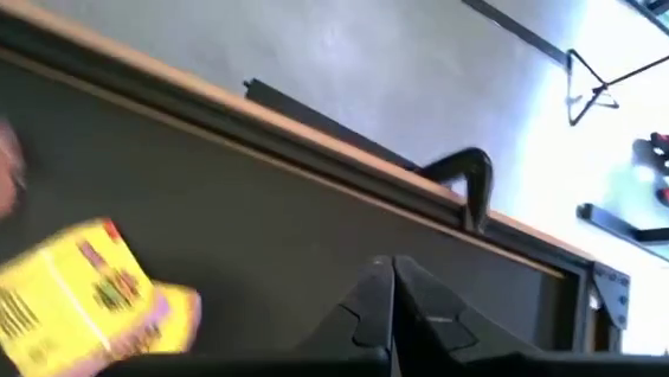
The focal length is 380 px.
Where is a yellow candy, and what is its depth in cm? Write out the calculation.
Position in the image: (79, 311)
Edges: (37, 246), (96, 351)
Apparent span = √((96 - 37)² + (351 - 246)²) = 120 px
True span ≈ 7.1 cm
Distance from the camera = focal length · true span / apparent span = 380 · 7.1 / 120 = 22.5 cm
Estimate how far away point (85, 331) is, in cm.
22.0
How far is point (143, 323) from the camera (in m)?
0.233
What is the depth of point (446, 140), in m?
1.397
